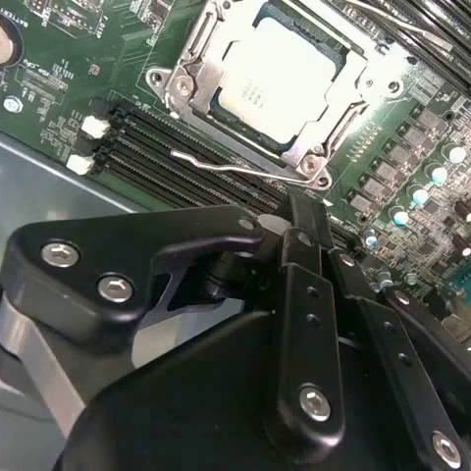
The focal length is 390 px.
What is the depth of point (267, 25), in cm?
16.3
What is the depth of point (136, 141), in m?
0.191
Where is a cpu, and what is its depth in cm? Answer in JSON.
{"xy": [274, 80], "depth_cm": 17.3}
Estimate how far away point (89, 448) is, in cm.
5.0
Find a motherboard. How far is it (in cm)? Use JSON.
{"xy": [433, 186], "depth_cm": 20.8}
